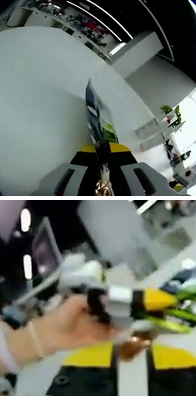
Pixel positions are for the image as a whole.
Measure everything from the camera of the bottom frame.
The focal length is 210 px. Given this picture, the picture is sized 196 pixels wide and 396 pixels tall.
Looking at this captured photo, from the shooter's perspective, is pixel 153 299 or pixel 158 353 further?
pixel 153 299

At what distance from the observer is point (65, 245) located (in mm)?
4938

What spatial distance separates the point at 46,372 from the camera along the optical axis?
0.435 m

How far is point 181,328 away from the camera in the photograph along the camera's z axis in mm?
264

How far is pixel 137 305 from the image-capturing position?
293mm

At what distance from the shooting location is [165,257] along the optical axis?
307.0cm

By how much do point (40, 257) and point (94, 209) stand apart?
144.06 inches

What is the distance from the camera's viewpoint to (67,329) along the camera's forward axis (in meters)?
0.310

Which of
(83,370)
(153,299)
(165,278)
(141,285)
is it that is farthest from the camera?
(141,285)

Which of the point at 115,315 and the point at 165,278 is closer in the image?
the point at 115,315

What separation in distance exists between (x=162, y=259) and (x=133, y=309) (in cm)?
300.4

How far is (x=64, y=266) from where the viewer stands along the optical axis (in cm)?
35.5

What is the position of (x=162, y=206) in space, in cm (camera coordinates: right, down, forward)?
(143.8, -203.1, 436.6)

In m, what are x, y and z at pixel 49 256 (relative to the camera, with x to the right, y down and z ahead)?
(-0.224, -0.181, 0.956)

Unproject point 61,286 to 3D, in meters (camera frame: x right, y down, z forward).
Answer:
(-0.059, -0.017, 0.344)

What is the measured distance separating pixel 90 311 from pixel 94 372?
22.9 centimetres

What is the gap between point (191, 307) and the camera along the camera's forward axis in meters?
0.283

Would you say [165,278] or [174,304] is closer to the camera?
[174,304]

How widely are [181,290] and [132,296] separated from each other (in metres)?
0.080

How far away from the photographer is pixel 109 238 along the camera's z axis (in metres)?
4.376

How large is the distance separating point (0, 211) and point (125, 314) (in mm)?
1017

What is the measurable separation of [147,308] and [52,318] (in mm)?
135

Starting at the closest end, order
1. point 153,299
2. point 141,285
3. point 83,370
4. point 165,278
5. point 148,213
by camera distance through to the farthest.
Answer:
1. point 83,370
2. point 153,299
3. point 165,278
4. point 141,285
5. point 148,213
